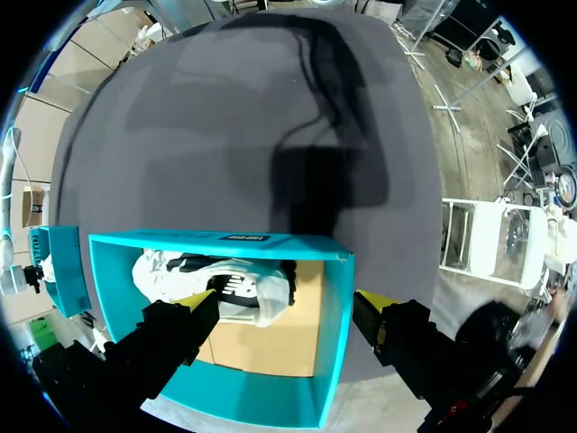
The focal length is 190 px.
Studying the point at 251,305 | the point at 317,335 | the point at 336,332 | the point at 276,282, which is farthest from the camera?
the point at 317,335

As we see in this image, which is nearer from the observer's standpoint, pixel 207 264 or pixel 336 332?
pixel 336 332

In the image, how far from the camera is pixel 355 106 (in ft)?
0.935

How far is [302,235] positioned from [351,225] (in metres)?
0.080

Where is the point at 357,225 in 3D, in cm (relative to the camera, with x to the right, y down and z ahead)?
(11.1, 0.7, 28.8)

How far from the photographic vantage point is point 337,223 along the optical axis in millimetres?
290

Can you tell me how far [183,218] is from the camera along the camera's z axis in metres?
0.307

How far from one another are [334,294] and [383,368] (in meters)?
0.304

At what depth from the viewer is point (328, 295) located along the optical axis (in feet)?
0.771

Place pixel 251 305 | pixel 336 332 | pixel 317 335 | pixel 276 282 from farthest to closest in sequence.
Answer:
pixel 317 335
pixel 251 305
pixel 276 282
pixel 336 332

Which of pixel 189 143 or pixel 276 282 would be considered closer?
pixel 276 282

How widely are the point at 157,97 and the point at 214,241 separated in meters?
0.419

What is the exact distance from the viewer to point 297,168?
293 millimetres

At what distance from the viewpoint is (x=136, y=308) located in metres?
0.265

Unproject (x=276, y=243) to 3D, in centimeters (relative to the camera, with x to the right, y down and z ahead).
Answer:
(-1.1, 2.3, 19.9)

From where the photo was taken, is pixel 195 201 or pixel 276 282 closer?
pixel 276 282

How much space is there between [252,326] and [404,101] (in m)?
0.523

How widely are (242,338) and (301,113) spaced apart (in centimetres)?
41.7

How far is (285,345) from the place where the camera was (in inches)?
11.53

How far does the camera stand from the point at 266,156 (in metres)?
0.296

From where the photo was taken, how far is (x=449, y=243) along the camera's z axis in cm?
97.8

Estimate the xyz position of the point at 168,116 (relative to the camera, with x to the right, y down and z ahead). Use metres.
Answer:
(-0.258, -0.225, 0.309)

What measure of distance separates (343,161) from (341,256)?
0.191 meters
